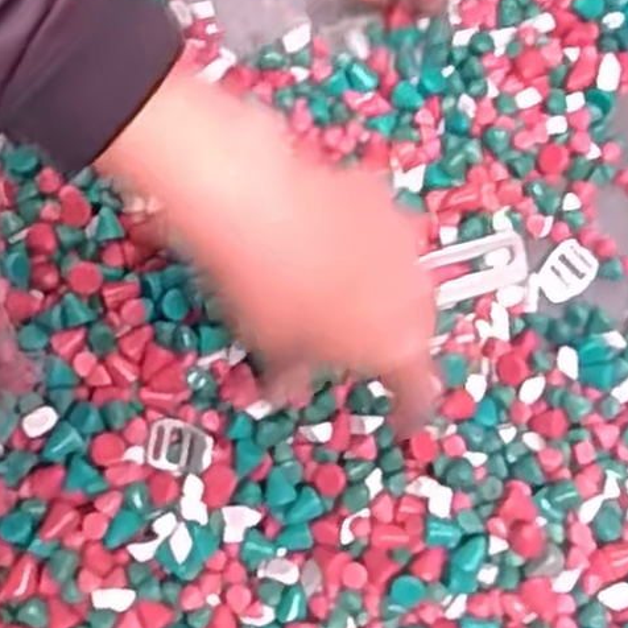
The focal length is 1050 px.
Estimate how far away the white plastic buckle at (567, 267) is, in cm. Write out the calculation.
Endpoints: (586, 248), (541, 300)
Actual size: about 3.2 cm
Size in pixels = sqrt((586 - 541)^2 + (300 - 248)^2) = 69 px
Depth = focal length * actual size / size in pixels = 1050 * 3.2 / 69 = 48.7 cm
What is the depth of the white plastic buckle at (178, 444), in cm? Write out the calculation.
Endpoints: (145, 447), (211, 447)
Actual size: about 2.9 cm
Size in pixels = 211 - 145 = 66 px
Depth = focal length * actual size / size in pixels = 1050 * 2.9 / 66 = 46.1 cm
